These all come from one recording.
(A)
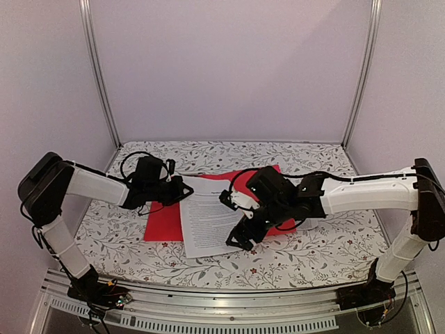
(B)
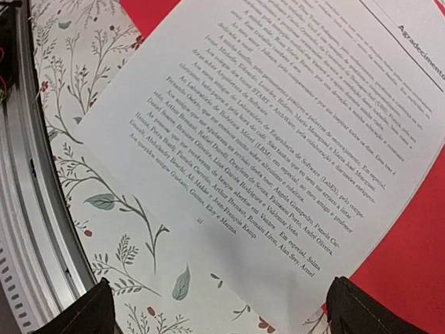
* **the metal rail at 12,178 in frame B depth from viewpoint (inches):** 9.4
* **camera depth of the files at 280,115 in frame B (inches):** 7.9
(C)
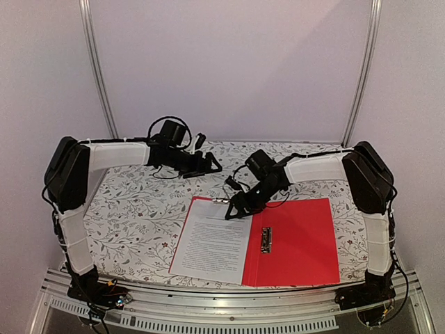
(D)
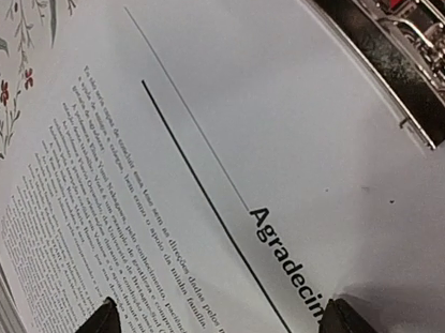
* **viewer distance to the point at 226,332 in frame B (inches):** 7.2
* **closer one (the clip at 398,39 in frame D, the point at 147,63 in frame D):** clip at 398,39 in frame D
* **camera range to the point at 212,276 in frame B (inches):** 7.6
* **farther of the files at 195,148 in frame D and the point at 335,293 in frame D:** files at 195,148 in frame D
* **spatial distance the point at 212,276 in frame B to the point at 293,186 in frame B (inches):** 3.6
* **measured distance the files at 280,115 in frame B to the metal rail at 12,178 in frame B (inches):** 11.4
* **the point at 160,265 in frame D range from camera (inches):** 5.7
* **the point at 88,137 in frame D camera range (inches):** 6.6
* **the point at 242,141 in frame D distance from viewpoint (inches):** 4.6
